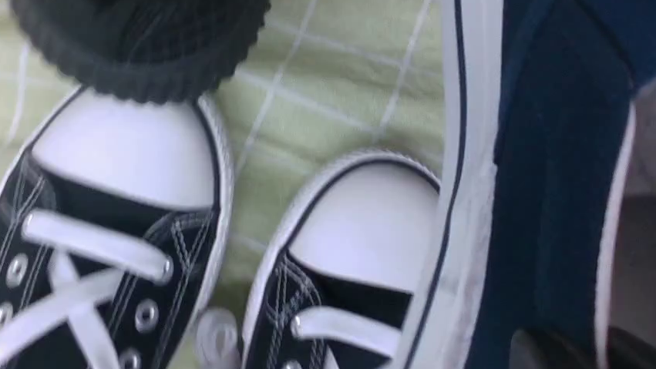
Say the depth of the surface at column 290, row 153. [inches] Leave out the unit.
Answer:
11.6
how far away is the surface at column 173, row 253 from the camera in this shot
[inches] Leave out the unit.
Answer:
10.2
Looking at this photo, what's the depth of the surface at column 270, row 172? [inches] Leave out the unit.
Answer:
11.5
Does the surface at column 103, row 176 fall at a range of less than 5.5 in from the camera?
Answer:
no
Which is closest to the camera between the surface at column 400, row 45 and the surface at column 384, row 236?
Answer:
surface at column 384, row 236
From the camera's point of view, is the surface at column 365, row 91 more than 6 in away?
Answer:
yes
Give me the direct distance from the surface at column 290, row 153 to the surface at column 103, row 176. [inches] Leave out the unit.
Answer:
3.1
